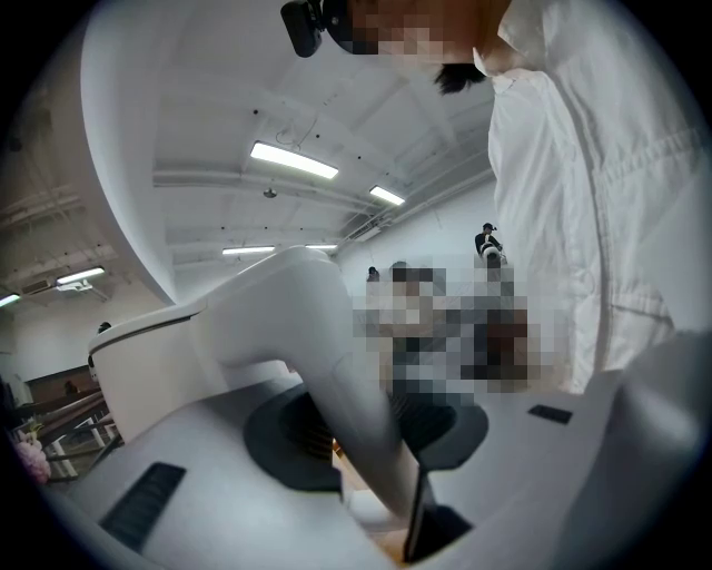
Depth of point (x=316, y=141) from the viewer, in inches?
It's 88.0 in away.
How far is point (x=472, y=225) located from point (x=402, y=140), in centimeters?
It comes to 253.0 cm.
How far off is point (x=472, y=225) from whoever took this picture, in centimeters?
Estimated at 353.0 cm.
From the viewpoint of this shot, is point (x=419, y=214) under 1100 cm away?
yes
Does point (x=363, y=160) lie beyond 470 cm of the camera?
no
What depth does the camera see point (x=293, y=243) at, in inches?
That's 198.4 in.
